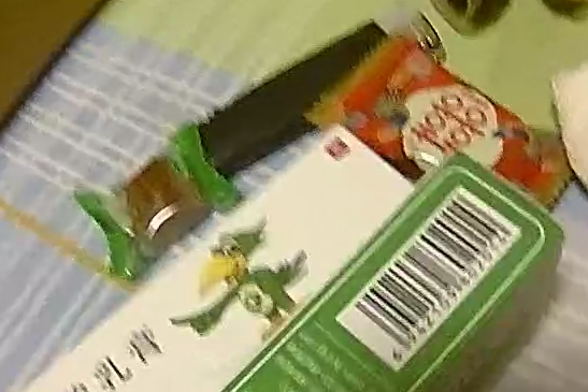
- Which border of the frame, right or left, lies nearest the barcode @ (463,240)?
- right
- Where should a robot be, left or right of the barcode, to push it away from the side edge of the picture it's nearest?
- right
